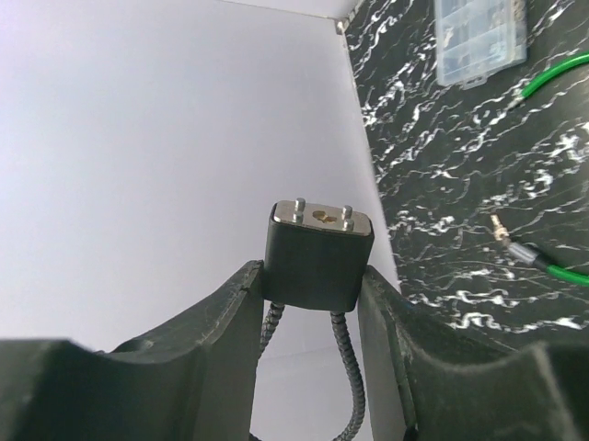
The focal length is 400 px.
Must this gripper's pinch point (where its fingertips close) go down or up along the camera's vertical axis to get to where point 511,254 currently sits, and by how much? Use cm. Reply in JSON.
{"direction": "down", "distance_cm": 3.0}

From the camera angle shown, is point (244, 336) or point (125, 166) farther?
point (125, 166)

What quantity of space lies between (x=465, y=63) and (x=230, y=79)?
0.48 metres

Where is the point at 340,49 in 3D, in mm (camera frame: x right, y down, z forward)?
(117, -428, 988)

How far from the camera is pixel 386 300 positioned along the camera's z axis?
0.10m

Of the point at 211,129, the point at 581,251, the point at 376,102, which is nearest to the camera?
the point at 581,251

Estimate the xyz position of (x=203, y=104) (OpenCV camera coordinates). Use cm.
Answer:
(-18.3, -23.6, 82.0)

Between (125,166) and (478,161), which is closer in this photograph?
(478,161)

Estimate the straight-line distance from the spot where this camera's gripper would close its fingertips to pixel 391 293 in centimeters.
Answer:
4.6

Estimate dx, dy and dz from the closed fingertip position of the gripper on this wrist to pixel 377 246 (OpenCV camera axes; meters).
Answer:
(0.178, 0.038, 0.719)

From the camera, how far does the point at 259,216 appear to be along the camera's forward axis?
0.80 meters

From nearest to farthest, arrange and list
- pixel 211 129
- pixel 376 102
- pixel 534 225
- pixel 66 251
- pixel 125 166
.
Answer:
1. pixel 534 225
2. pixel 66 251
3. pixel 125 166
4. pixel 211 129
5. pixel 376 102

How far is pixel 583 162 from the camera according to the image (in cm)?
46.3

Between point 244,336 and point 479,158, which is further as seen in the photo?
point 479,158

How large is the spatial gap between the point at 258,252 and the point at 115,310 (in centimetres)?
26.4

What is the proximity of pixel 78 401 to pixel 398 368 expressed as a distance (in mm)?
51

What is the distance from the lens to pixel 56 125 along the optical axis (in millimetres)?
714

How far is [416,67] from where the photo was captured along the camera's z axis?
735mm

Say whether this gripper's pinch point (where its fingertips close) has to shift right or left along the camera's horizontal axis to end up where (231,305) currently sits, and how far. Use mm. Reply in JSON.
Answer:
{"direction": "left", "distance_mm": 21}

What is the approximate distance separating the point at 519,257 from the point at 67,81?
81.5 centimetres

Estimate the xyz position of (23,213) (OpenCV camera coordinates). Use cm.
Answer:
(-43.7, -1.1, 66.1)

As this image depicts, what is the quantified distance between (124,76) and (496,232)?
72.4 centimetres

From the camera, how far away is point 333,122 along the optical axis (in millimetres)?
919

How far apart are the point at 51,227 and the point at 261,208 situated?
36.2 centimetres

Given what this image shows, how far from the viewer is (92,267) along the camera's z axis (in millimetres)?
673

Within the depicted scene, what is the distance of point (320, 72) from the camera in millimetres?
947

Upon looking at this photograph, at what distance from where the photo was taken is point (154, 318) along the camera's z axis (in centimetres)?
68.3
